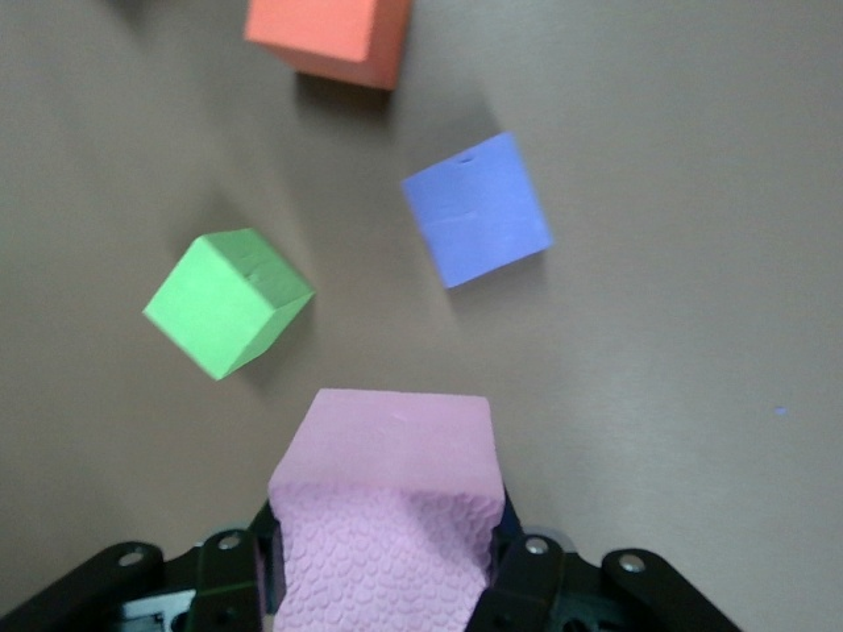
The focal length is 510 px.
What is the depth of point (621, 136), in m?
0.291
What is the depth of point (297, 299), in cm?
31.5
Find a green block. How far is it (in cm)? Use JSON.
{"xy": [227, 300], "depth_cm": 28.4}
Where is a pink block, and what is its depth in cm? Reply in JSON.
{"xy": [390, 454], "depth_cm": 15.3}
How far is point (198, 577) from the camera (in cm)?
10.3
